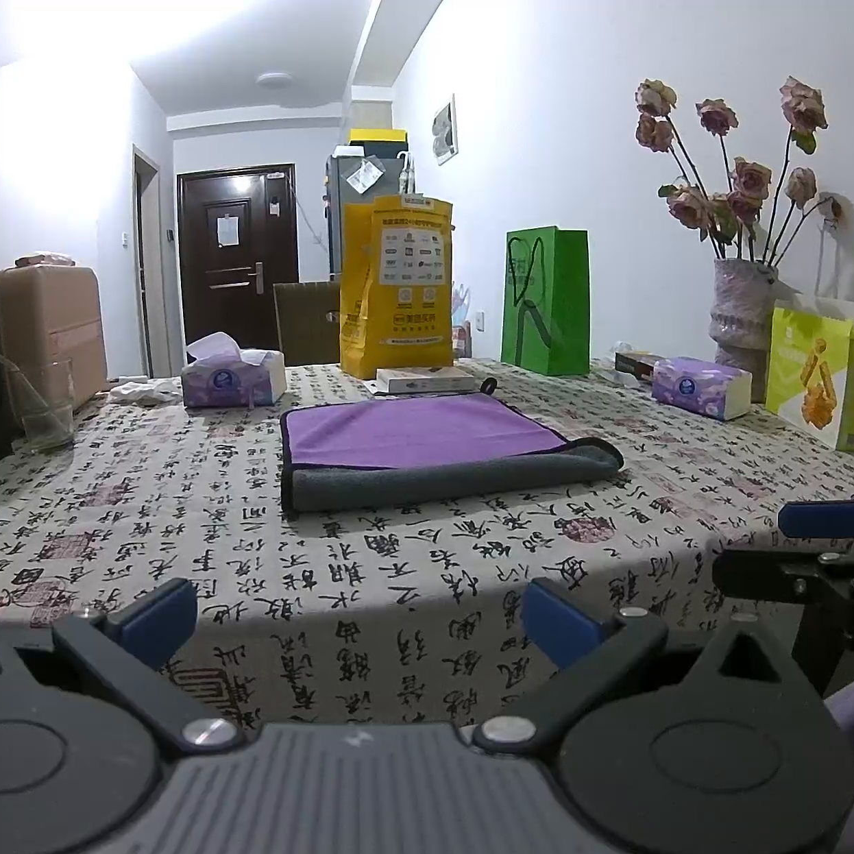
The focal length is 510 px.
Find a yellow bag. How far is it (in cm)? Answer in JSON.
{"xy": [396, 270], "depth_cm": 77.9}
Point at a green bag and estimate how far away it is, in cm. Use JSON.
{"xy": [544, 335], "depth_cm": 85.5}
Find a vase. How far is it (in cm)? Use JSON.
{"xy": [742, 308], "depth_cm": 63.8}
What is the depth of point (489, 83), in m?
1.680
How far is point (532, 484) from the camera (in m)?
0.406
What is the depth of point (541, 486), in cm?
40.9
